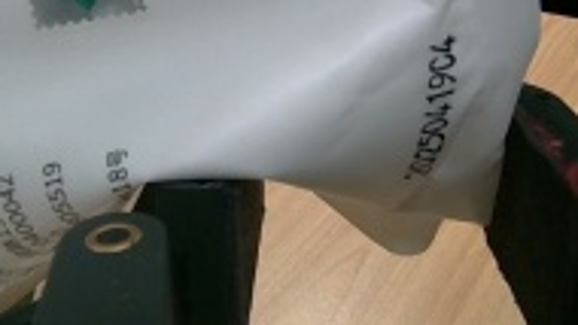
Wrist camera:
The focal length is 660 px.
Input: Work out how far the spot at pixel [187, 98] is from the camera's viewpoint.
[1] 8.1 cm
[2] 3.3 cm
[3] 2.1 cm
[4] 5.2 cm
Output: [1]
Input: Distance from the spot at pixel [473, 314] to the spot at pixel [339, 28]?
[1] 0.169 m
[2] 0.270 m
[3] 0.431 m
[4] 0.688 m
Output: [1]
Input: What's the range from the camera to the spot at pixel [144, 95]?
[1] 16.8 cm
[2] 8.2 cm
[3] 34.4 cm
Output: [2]
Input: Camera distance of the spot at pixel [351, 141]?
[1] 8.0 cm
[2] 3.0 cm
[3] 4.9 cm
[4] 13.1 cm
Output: [1]
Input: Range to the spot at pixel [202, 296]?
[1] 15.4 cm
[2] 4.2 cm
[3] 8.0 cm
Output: [3]
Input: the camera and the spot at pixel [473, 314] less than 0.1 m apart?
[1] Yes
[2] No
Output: [2]
